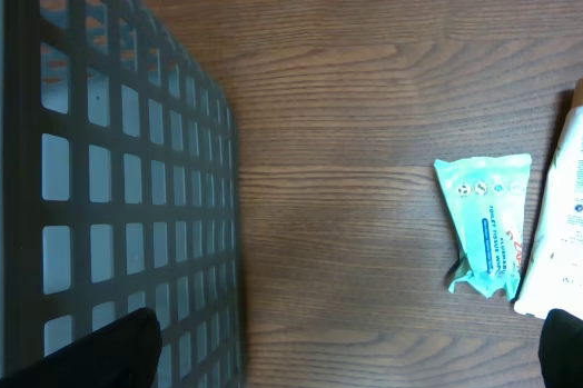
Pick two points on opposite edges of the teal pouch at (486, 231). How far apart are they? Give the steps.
True size ≈ 12.2 cm
Opposite edges: (482, 156), (491, 295)
Apparent size = √((491 - 482)² + (295 - 156)²) = 139 px
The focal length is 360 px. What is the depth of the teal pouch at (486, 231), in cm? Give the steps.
Distance from the camera = focal length · true size / apparent size = 360 · 12.2 / 139 = 31.6 cm
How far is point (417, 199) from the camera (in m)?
0.35
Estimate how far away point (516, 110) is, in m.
0.34
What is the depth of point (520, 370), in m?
0.33
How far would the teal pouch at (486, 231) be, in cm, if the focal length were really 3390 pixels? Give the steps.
Distance from the camera = focal length · true size / apparent size = 3390 · 12.2 / 139 = 297.5 cm
